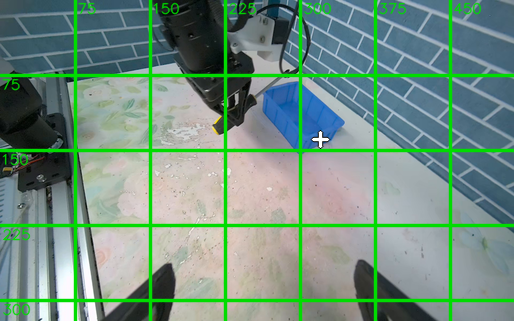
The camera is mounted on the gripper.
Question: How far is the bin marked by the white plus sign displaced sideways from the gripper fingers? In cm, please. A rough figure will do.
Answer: 15cm to the right

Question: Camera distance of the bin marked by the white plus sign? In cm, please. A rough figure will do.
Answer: approx. 45cm

